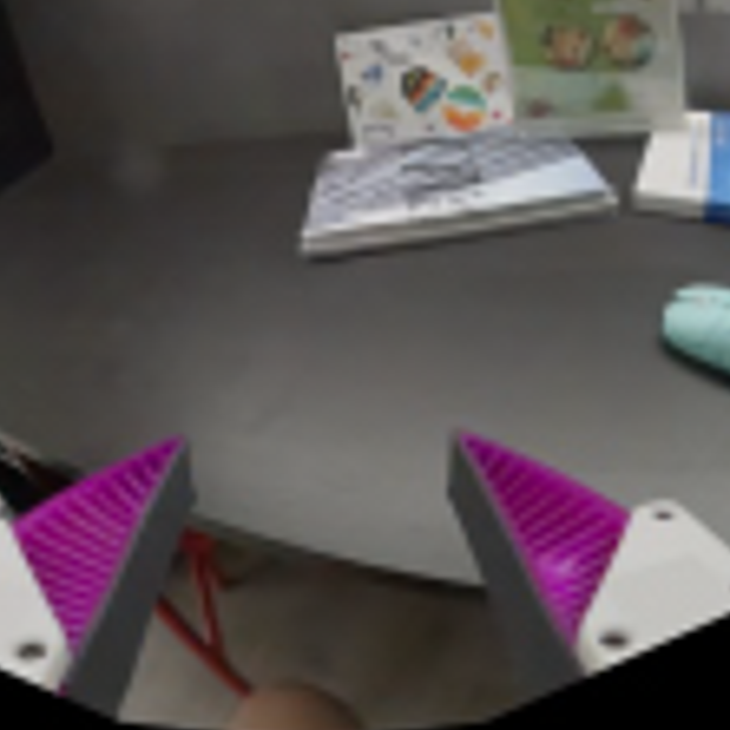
**Question:** In this picture, how far from the camera is the flat booklet at x=450, y=187, in millimeters? Don't guess: give "absent" if it isn't shown.
**Answer:** approximately 561 millimeters

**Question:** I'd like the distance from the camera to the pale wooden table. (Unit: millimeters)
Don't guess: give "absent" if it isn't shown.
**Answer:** absent

**Question:** Where in the image do you see the light mint-green mouse, and how far from the camera (in millimeters)? Don't guess: give "absent" if it isn't shown.
**Answer:** x=726, y=332, 315 millimeters

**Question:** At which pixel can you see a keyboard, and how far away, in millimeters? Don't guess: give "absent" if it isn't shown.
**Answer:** absent

